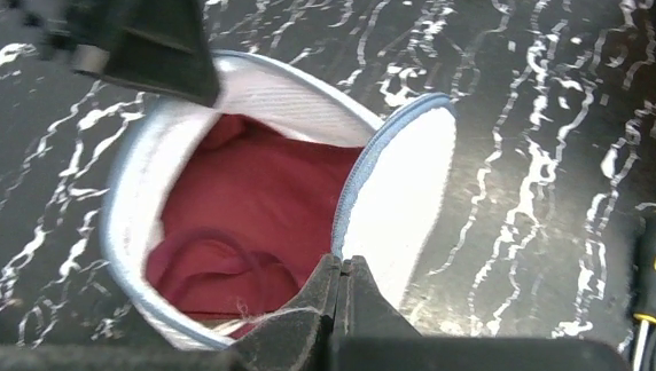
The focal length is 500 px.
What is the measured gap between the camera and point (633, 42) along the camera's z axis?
16.85 inches

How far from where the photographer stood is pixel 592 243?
362mm

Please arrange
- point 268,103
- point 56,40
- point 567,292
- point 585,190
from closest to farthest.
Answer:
point 56,40
point 268,103
point 567,292
point 585,190

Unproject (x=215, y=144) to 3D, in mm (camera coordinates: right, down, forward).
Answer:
(-65, -23, 299)

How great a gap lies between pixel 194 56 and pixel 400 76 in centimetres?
22.5

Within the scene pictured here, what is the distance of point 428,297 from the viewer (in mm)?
355

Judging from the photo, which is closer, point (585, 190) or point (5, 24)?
point (585, 190)

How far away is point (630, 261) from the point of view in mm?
355

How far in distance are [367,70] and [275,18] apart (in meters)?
0.099

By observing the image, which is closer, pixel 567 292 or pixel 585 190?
pixel 567 292

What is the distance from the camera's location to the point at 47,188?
1.337 feet

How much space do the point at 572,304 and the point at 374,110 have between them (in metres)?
0.217

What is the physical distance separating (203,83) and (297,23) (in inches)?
8.79

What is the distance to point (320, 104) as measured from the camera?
26.2cm

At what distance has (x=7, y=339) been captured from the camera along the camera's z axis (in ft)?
1.196

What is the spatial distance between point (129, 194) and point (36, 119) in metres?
0.219

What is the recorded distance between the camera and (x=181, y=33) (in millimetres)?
234

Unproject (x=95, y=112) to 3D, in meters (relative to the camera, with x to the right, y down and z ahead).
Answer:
(-0.192, -0.060, 0.432)

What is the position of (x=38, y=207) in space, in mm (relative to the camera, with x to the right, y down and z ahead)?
(-223, 18, 402)

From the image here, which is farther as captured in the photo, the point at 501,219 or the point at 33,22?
the point at 501,219

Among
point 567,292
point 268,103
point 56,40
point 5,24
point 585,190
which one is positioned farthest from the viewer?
point 5,24

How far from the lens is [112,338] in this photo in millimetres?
360

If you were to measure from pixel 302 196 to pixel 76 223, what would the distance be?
20.5 centimetres
